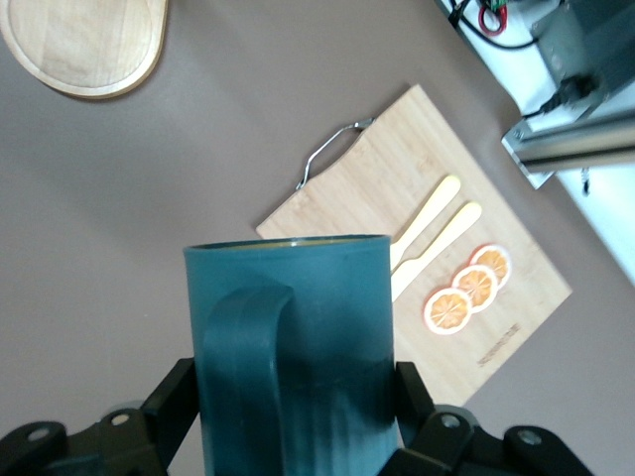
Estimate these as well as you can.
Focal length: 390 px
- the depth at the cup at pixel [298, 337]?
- 113 mm
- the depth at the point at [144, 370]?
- 402 mm
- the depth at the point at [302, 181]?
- 418 mm
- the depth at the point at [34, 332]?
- 377 mm
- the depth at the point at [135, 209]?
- 386 mm
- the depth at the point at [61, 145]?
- 367 mm
